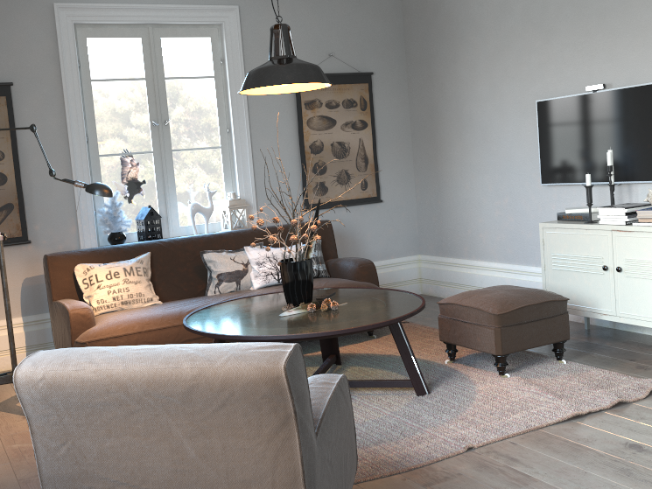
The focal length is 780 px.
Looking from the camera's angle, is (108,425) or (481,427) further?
(481,427)

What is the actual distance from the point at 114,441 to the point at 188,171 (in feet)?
13.6

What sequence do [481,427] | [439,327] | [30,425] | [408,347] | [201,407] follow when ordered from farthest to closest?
[439,327]
[408,347]
[481,427]
[30,425]
[201,407]

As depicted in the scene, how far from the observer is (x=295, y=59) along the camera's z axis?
3.99 metres

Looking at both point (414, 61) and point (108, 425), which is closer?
point (108, 425)

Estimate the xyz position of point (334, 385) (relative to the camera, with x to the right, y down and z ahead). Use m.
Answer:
(0.03, 0.45, 2.51)

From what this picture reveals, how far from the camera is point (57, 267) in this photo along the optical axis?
498 centimetres

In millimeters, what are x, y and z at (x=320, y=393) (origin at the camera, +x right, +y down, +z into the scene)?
(-17, 468, 2450)

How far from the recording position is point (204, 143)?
20.1ft

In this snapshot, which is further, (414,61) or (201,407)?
(414,61)

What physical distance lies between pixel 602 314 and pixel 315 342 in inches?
75.0

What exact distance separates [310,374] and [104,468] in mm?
2538

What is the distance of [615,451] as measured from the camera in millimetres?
3203

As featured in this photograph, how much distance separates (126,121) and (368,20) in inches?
91.8

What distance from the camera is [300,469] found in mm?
2029

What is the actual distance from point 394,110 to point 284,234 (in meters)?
1.85

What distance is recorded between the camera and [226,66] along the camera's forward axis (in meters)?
6.14

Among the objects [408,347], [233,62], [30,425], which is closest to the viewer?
[30,425]

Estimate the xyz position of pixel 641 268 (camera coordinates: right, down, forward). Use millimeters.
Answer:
(1758, 136, 4428)

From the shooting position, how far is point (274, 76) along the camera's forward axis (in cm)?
386

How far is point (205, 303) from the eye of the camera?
4910 millimetres

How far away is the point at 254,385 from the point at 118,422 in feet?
1.40

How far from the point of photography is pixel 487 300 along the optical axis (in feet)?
14.3
